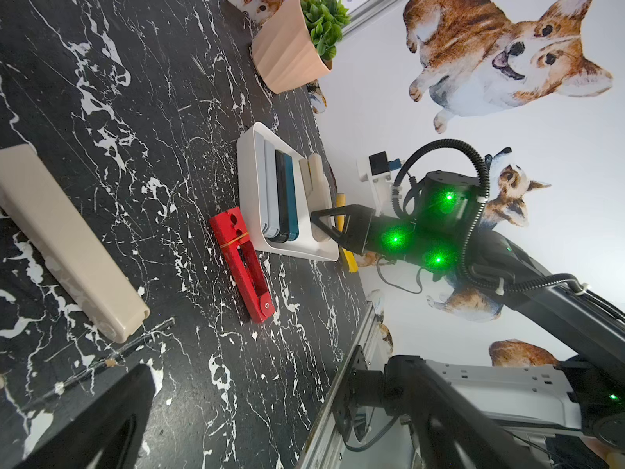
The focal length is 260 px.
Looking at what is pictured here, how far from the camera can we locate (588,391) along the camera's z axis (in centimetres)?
40.8

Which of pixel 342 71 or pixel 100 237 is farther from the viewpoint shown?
pixel 342 71

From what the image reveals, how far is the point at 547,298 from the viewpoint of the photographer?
343 mm

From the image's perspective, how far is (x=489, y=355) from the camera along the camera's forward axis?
0.758 metres

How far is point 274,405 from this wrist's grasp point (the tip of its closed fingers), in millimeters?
308

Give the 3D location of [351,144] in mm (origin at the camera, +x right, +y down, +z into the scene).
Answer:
(108, -248, 777)

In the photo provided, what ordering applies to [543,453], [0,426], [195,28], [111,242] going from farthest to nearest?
[543,453] > [195,28] > [111,242] > [0,426]

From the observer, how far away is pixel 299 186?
0.490m

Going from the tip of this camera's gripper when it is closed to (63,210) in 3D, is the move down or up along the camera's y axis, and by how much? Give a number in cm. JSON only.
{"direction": "up", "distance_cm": 6.4}

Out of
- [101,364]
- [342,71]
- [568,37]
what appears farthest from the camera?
[342,71]

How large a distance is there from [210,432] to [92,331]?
0.506ft

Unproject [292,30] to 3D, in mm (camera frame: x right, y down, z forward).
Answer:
(-36, -320, 430)

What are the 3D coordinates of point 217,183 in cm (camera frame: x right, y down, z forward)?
(-12.9, -6.4, 33.7)

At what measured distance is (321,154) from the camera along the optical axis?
0.731 metres

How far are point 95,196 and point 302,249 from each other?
0.351m

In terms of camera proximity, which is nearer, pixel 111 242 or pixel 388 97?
pixel 111 242

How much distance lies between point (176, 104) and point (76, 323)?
0.812 feet

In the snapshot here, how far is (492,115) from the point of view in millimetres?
658

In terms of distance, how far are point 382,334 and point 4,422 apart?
83.0 cm

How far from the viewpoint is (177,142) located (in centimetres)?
29.2

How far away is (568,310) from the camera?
34.6cm

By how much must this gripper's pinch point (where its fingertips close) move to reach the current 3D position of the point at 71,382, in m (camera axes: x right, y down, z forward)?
(-0.158, 0.050, 0.071)

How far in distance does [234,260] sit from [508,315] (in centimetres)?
72.8

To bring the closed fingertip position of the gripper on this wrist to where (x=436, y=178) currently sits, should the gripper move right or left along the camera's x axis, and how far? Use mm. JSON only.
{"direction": "right", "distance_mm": 162}

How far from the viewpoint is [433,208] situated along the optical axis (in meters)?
0.337

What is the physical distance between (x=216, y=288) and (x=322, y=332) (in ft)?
0.922

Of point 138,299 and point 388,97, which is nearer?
point 138,299
